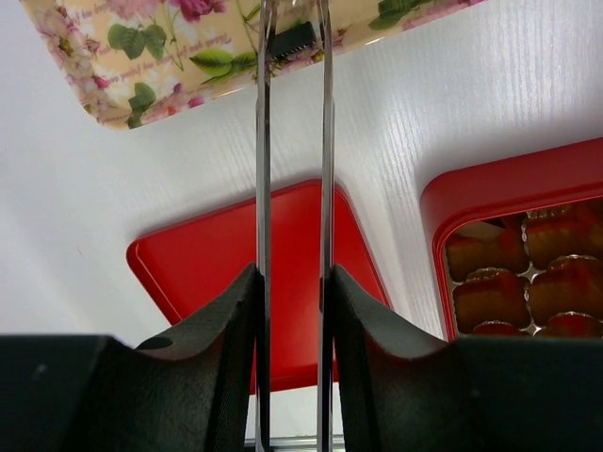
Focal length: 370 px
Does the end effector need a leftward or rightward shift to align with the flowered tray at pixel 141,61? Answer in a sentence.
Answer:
In this image, the flowered tray at pixel 141,61 sits on the gripper's left.
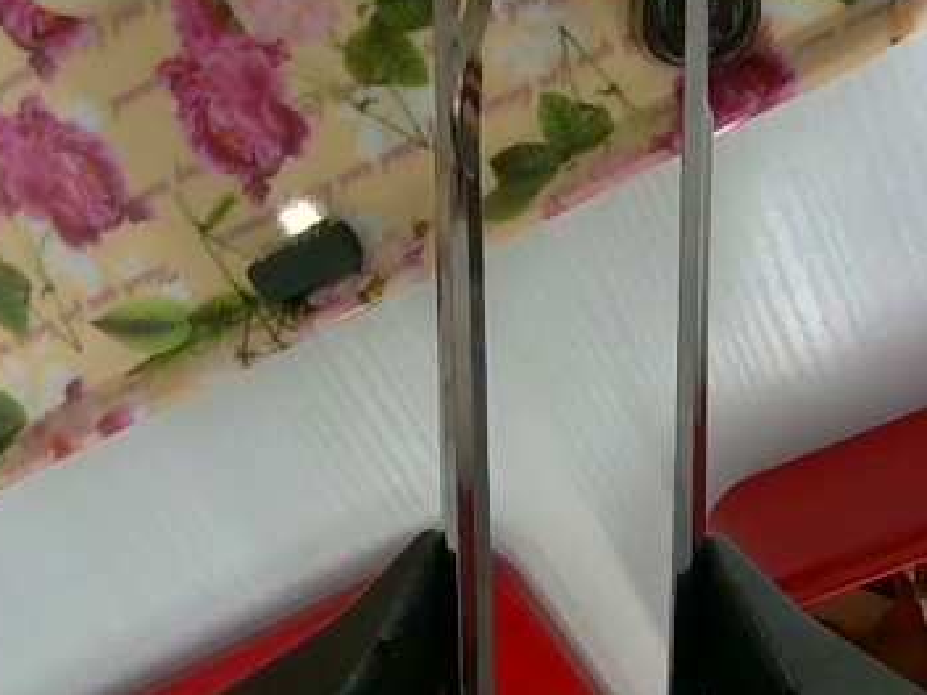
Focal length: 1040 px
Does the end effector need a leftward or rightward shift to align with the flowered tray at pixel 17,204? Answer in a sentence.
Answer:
In this image, the flowered tray at pixel 17,204 sits on the gripper's left.
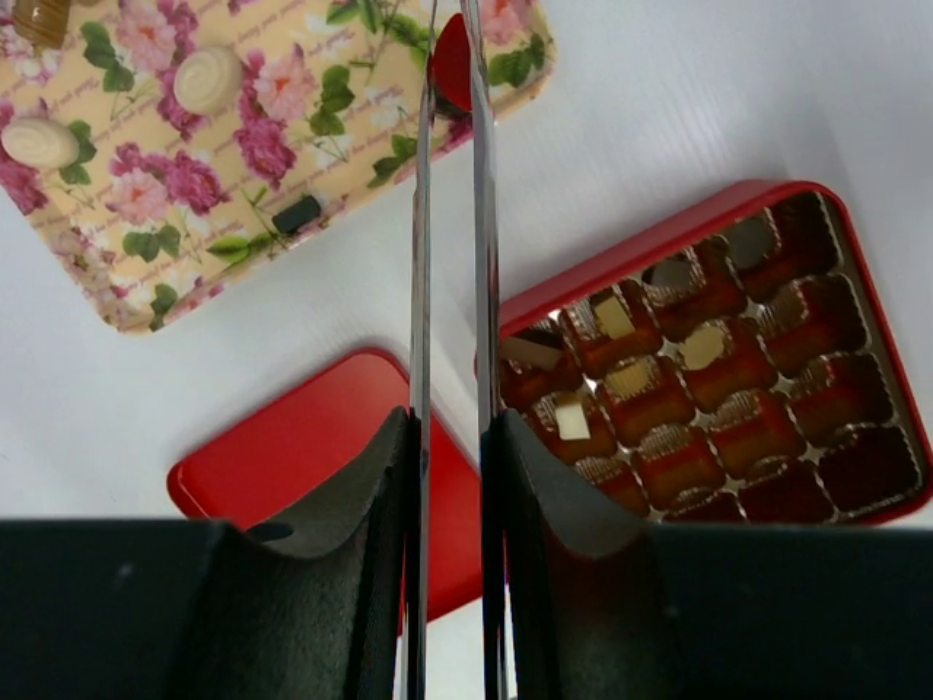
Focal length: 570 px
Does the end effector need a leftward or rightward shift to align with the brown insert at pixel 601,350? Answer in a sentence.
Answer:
In this image, the brown insert at pixel 601,350 sits on the gripper's right.
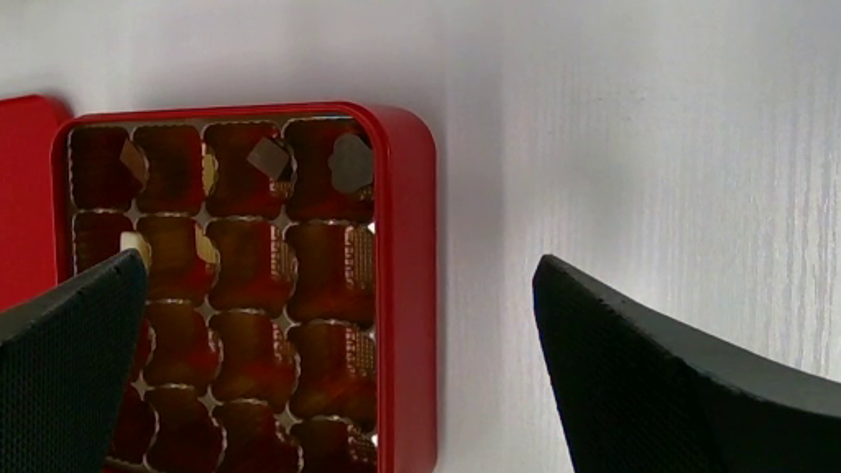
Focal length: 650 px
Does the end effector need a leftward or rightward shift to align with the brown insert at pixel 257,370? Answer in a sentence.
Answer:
In this image, the brown insert at pixel 257,370 sits on the gripper's left.
